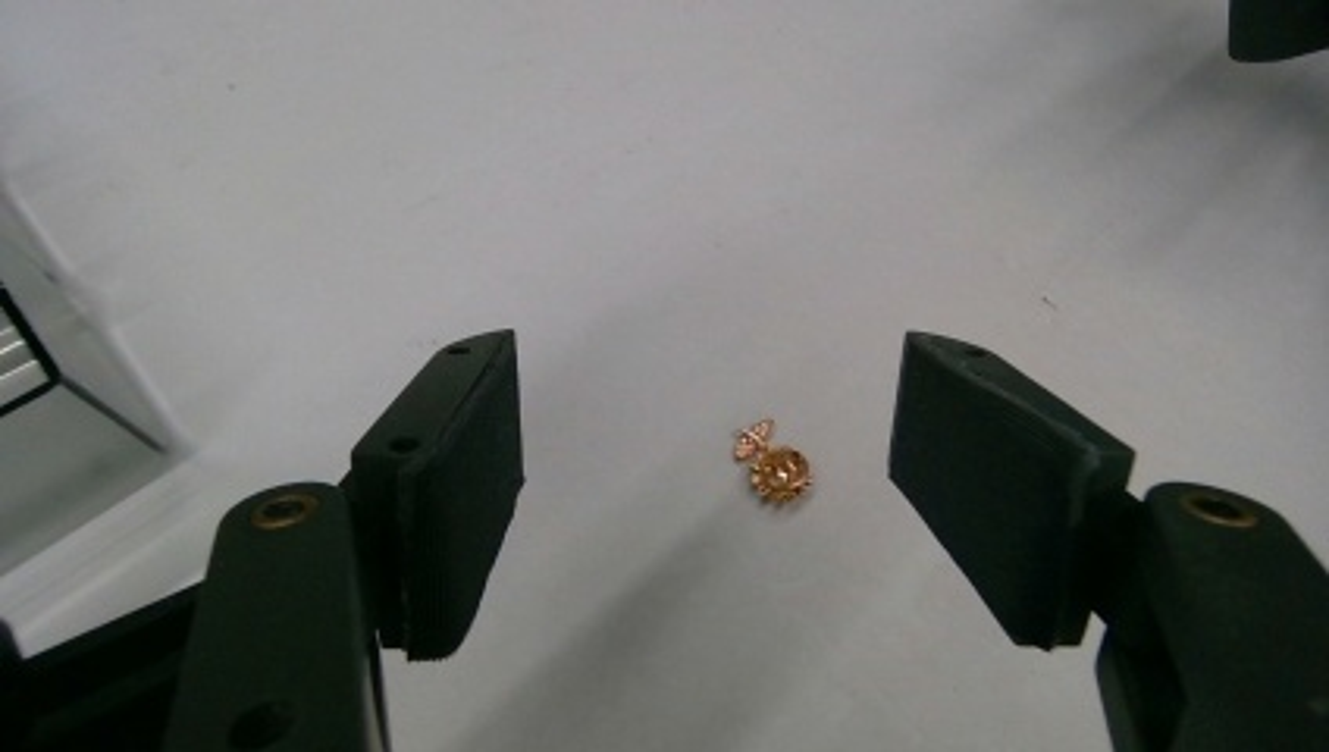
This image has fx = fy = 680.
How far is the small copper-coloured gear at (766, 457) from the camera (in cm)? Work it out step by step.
Actual size ≈ 2.0 cm
Endpoints: (746, 429), (796, 497)
Apparent size = √((796 - 746)² + (497 - 429)²) = 84 px
Distance = focal length × actual size / apparent size = 680 × 2.0 / 84 = 16.2 cm
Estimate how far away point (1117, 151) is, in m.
0.23
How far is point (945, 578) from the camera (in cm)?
15.2
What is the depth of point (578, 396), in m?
0.16
